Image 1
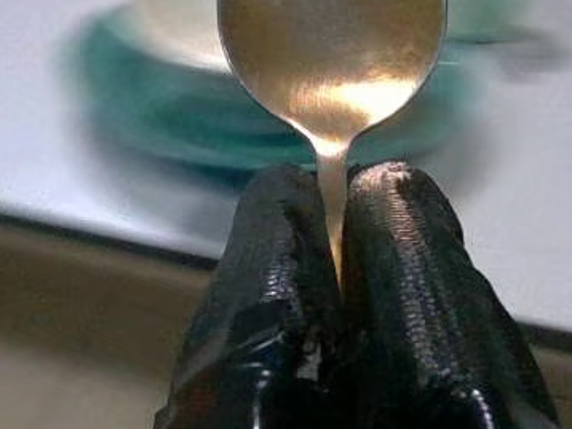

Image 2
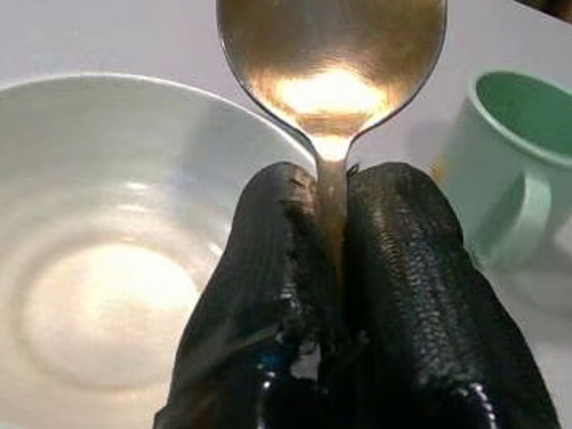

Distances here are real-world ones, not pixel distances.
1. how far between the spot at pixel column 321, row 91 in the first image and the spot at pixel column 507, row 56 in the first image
Roughly 0.354 m in a straight line.
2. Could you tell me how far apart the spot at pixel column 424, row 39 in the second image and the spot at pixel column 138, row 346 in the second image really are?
About 0.160 m apart.
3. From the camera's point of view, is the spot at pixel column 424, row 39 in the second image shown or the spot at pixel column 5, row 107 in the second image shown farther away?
The spot at pixel column 5, row 107 in the second image shown is farther.
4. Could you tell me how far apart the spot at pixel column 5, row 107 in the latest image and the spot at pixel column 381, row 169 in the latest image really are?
Estimated: 0.167 m.
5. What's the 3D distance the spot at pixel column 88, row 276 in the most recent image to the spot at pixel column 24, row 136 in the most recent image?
Around 0.056 m, point to point.
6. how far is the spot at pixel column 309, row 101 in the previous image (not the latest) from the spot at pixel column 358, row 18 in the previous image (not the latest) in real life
~0.018 m
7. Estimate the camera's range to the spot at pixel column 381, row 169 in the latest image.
Roughly 0.103 m from the viewpoint.
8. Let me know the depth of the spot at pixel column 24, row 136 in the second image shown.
Roughly 0.228 m.
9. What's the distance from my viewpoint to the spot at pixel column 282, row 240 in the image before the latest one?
About 0.070 m from the camera.
